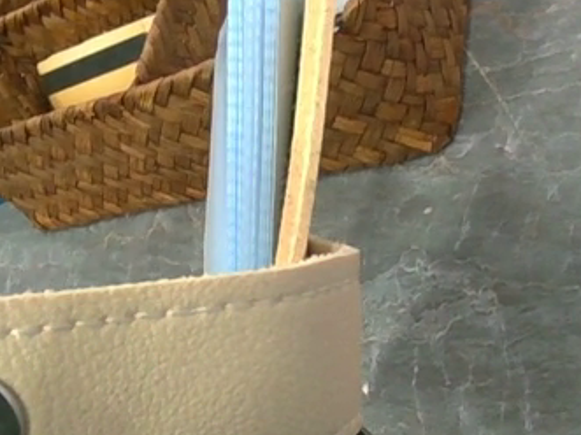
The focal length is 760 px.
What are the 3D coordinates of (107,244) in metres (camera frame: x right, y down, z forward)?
(-0.097, 0.015, 0.400)

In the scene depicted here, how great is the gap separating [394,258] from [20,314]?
0.24 meters

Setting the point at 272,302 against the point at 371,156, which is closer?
the point at 272,302

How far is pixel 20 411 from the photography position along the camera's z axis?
0.213 feet

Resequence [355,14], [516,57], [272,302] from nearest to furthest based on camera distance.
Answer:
[272,302] < [355,14] < [516,57]

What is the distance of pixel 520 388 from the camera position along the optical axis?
9.55 inches

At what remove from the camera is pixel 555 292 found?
0.25m

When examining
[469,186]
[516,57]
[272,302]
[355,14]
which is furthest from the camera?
[516,57]

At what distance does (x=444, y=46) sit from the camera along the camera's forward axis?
0.31m

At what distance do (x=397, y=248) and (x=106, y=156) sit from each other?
14.7 centimetres

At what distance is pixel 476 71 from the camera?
326 mm

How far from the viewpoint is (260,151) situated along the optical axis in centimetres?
9.3

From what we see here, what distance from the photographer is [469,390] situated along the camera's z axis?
25.1 centimetres

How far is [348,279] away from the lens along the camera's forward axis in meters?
0.08

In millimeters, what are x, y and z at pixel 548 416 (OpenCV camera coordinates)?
(80, 62, 233)

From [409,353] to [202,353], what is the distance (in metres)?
0.21

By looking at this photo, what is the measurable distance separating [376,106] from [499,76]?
60 mm

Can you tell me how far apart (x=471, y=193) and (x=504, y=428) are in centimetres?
9.4

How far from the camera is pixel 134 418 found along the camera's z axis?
68 millimetres

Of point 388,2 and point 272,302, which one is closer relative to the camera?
point 272,302

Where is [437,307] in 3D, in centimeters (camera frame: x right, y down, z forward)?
(5.3, 3.3, 27.5)

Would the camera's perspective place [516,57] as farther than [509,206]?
Yes
